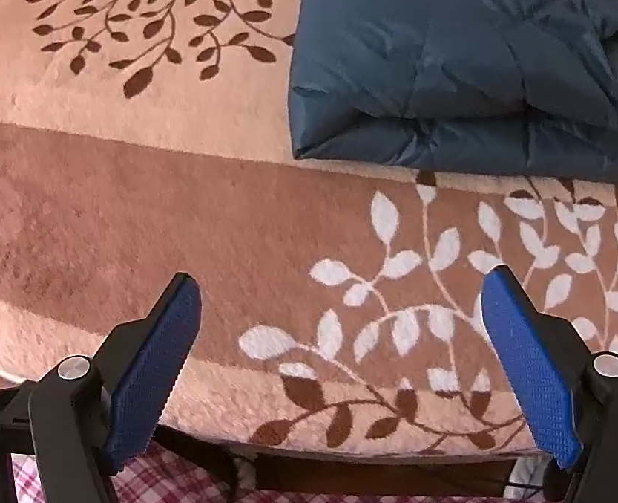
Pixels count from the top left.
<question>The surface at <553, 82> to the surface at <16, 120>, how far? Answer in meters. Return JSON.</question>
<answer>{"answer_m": 0.386}</answer>
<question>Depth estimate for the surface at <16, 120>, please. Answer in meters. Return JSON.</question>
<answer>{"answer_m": 0.299}</answer>
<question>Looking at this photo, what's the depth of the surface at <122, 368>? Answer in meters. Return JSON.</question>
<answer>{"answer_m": 0.082}</answer>
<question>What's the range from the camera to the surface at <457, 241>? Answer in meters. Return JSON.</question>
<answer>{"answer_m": 0.274}</answer>
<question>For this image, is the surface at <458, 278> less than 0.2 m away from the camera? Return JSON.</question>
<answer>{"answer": false}</answer>
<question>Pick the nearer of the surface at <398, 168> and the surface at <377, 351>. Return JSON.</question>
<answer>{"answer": "surface at <377, 351>"}</answer>
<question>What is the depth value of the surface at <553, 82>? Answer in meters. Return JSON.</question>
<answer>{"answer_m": 0.217}</answer>
